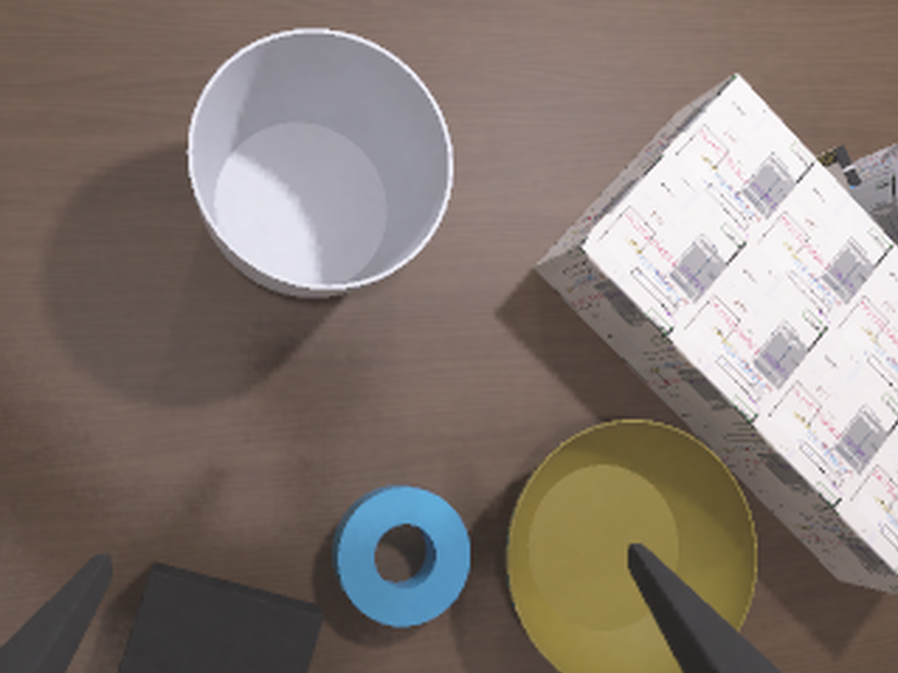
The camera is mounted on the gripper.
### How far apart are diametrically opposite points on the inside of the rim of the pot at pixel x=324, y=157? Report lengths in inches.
Approx. 4.4 in.

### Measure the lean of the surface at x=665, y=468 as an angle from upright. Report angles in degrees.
Approx. 43°.

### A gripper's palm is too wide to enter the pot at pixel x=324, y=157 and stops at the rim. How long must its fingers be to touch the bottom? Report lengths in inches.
Approx. 3.3 in.

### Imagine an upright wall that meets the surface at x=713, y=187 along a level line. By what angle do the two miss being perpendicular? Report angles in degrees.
Approx. 0°.

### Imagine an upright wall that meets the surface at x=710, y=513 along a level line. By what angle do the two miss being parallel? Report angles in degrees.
Approx. 37°.

